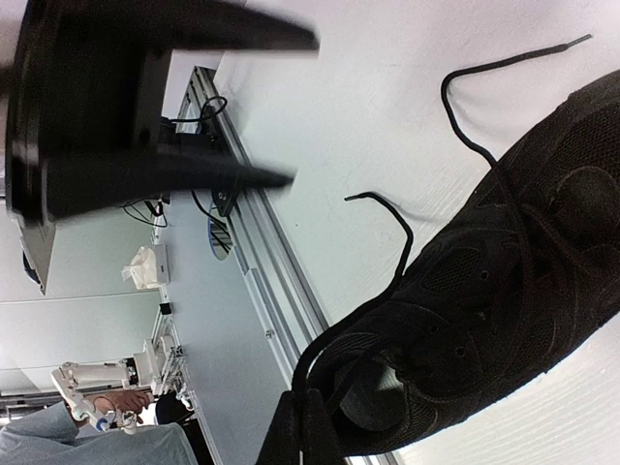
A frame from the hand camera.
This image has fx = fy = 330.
Q: How far from the camera would you say pixel (232, 361) is (mm)? Return JSON.
A: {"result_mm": 483}
Q: What is the distance between the camera and pixel (519, 181) (mm)? Return JSON.
A: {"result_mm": 119}
Q: pixel (430, 109) or pixel (259, 158) nearer to camera
Return JSON.
A: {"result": "pixel (430, 109)"}
Q: Say the depth of pixel (480, 301). Measure in mm. Return JSON.
A: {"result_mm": 116}
